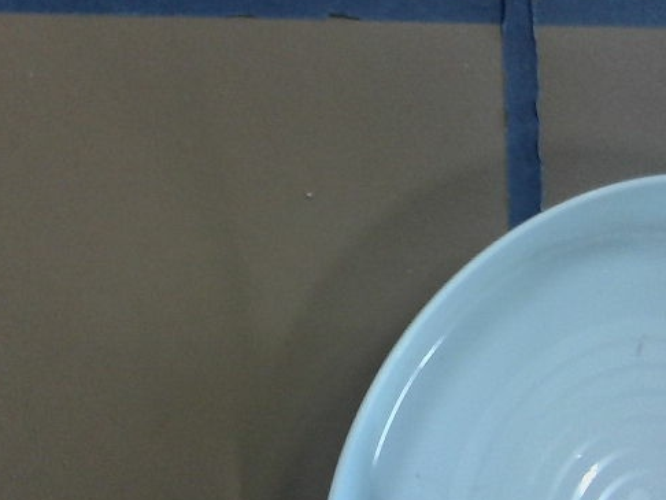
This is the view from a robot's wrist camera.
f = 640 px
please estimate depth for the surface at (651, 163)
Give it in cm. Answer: 17.7
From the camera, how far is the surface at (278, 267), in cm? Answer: 15.5
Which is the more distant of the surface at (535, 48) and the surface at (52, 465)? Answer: surface at (535, 48)
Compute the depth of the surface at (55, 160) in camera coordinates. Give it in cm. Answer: 14.4
